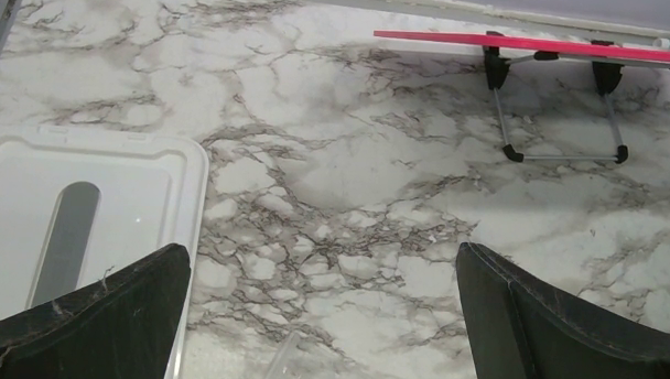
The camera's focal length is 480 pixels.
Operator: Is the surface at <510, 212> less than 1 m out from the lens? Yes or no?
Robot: yes
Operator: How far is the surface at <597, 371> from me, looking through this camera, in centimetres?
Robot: Roughly 6.8 cm.
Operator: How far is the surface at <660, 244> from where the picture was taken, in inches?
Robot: It's 20.3 in away.
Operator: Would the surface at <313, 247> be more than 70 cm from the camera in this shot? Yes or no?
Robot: no
